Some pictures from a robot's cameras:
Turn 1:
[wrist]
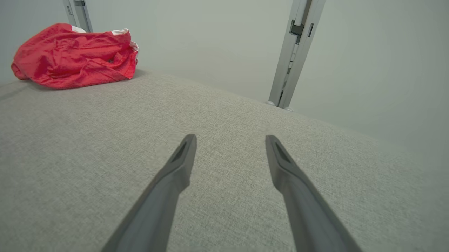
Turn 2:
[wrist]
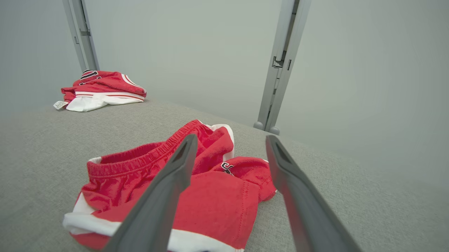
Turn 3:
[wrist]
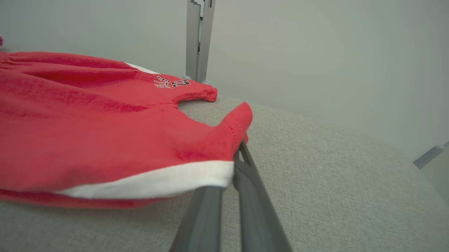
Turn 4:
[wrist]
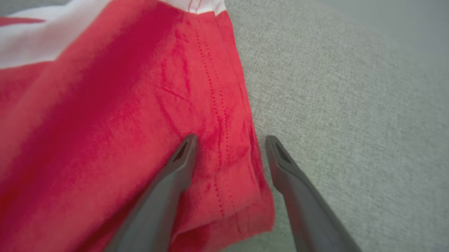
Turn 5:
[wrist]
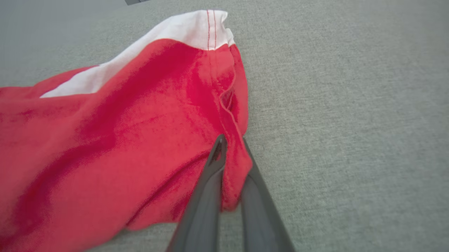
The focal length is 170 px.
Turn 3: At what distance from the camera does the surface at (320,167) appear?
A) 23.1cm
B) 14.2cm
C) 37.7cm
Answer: A
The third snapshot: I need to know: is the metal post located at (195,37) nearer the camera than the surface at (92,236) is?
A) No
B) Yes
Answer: A
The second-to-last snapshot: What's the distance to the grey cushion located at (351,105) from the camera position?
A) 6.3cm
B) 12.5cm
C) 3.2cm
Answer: B
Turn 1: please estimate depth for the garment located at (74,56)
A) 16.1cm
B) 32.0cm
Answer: B
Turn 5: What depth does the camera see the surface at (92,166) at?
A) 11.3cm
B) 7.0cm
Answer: A
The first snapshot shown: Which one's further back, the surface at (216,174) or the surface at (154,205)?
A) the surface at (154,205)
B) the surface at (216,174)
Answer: B
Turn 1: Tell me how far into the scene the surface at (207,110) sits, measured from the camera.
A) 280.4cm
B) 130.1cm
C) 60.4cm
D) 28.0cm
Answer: D
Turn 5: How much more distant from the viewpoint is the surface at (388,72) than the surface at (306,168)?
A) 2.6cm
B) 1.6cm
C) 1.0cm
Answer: A
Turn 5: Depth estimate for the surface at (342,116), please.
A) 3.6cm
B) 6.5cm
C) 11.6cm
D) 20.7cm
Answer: C
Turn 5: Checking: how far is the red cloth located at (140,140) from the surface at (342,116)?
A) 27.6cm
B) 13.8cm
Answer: B
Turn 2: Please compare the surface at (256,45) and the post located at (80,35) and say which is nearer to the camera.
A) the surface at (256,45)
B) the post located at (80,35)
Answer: A
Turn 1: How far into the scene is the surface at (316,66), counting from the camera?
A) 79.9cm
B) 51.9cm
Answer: B
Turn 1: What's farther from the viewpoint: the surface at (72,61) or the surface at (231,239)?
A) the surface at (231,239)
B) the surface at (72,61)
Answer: B
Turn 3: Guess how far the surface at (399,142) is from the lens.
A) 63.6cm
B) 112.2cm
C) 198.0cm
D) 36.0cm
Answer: A
